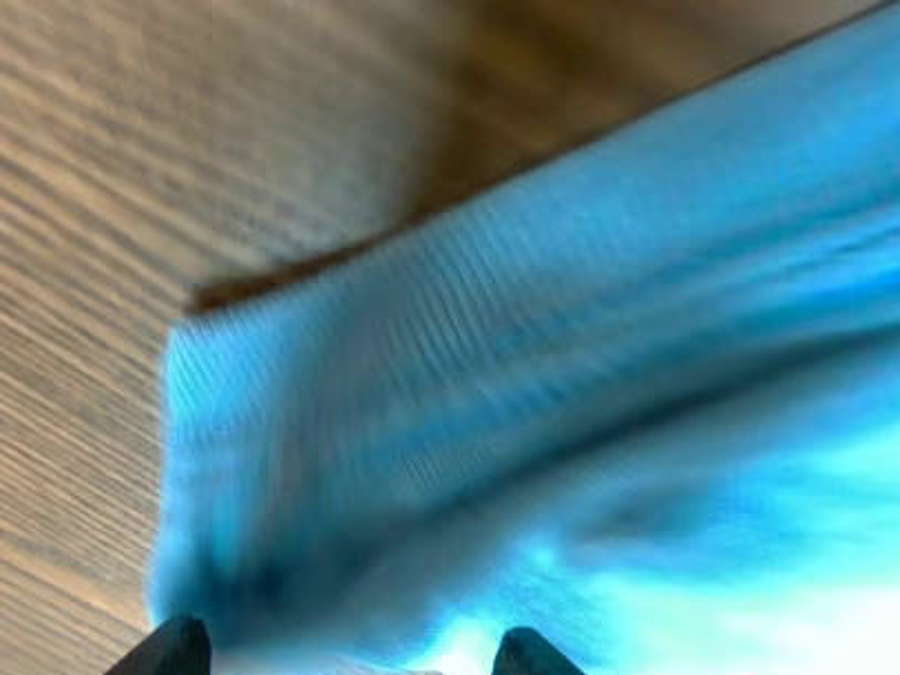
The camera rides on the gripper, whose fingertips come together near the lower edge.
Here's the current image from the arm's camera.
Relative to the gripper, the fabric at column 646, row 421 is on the right.
